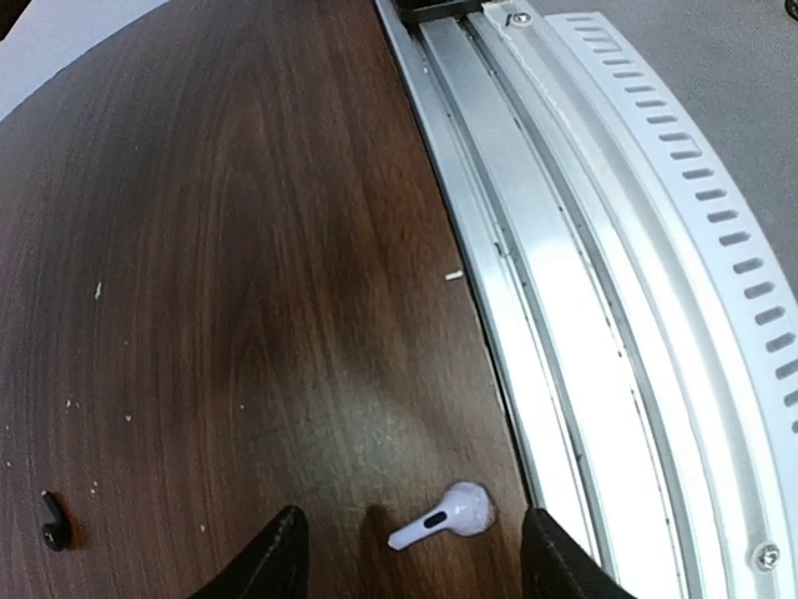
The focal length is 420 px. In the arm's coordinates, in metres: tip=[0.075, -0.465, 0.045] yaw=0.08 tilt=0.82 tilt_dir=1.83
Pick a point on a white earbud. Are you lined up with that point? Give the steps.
White earbud: pixel (464, 511)
Where the gripper would land if lowered vertically: (430, 518)
Gap right in the image ≈ 0.011 m
Gap up in the image ≈ 0.002 m
Image right, in the arm's axes = (cos(yaw), sin(yaw)) = (cos(0.08), sin(0.08)) = (0.997, 0.080)
Image up, in the arm's axes = (-sin(yaw), cos(yaw)) = (-0.080, 0.997)
Move = gap right * image right + gap up * image up = 0.011 * (0.997, 0.080) + 0.002 * (-0.080, 0.997) = (0.011, 0.003) m
Target = tip + move = (0.075, -0.465) + (0.011, 0.003) = (0.086, -0.462) m
Distance to move = sqrt(0.011^2 + 0.003^2) = 0.011 m
Lined up (within 0.02 m)? 0.011 < 0.02, so yes
